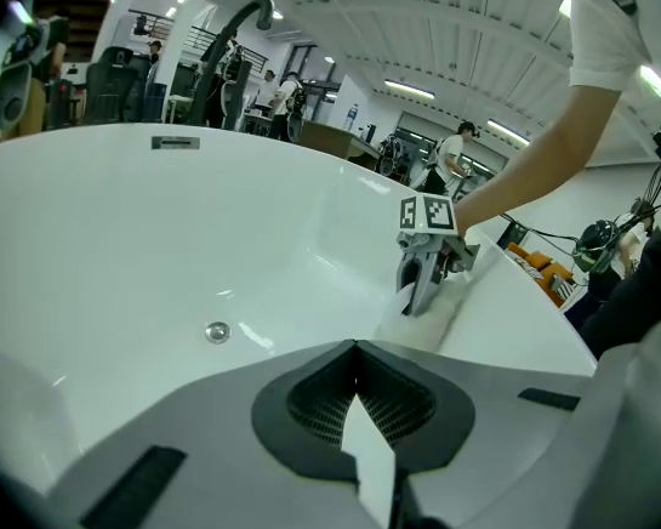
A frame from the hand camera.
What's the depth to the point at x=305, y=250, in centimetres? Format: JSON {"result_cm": 82.9}
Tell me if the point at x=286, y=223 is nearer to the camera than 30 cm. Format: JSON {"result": false}
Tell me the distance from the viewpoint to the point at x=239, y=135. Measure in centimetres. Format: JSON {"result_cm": 39.3}
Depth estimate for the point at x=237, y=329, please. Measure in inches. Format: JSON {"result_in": 18.9}
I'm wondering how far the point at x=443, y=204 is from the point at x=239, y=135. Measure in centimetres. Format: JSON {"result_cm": 50.4}
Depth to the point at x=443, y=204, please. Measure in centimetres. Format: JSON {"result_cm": 24.3}
